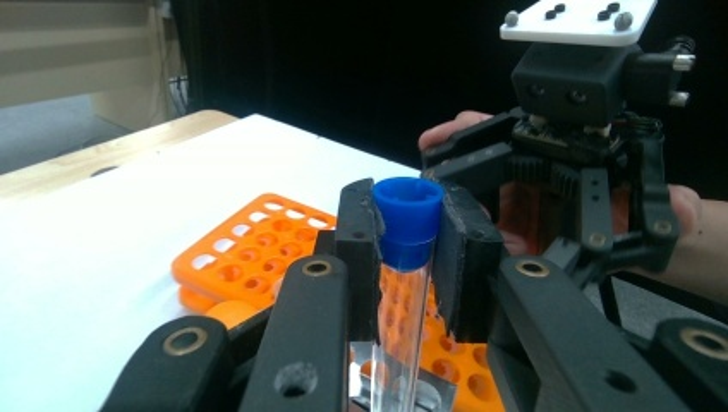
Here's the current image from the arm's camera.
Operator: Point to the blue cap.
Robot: (409, 225)
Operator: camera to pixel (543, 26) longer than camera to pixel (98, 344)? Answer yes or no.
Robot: no
